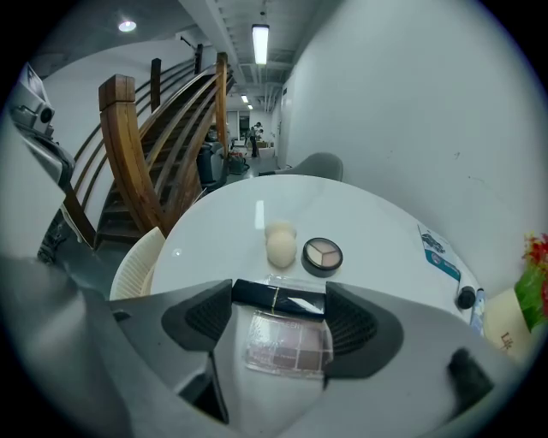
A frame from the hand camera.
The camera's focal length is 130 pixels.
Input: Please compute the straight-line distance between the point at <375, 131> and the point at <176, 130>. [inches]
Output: 64 inches
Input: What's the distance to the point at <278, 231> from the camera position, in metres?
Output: 0.15 metres
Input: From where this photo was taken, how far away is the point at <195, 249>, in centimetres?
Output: 16 centimetres
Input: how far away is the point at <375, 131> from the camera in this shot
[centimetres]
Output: 41 centimetres
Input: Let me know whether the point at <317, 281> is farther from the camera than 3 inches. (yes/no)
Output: Yes
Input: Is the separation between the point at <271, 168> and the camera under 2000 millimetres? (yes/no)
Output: No
